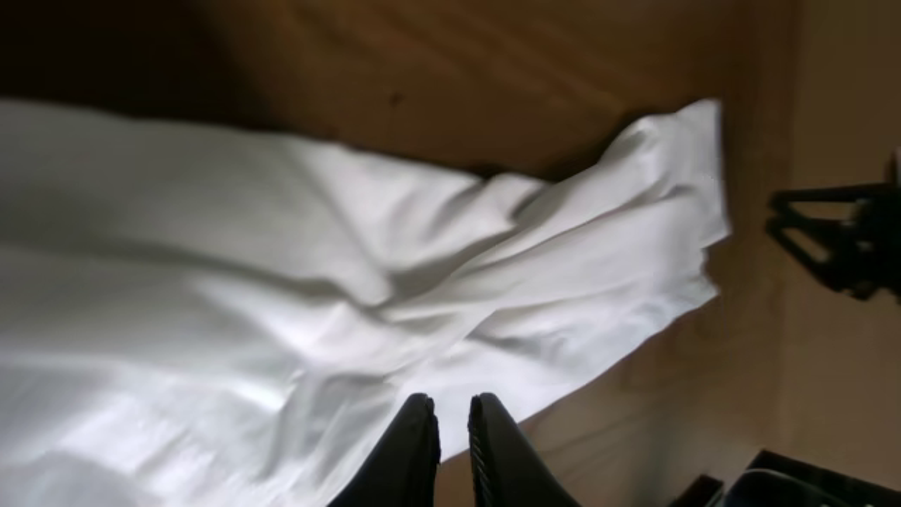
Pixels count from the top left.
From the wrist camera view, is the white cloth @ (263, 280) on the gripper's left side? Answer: yep
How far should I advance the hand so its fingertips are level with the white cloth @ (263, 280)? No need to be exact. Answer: 8 cm
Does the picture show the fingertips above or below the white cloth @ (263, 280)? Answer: below
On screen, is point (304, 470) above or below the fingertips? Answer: below
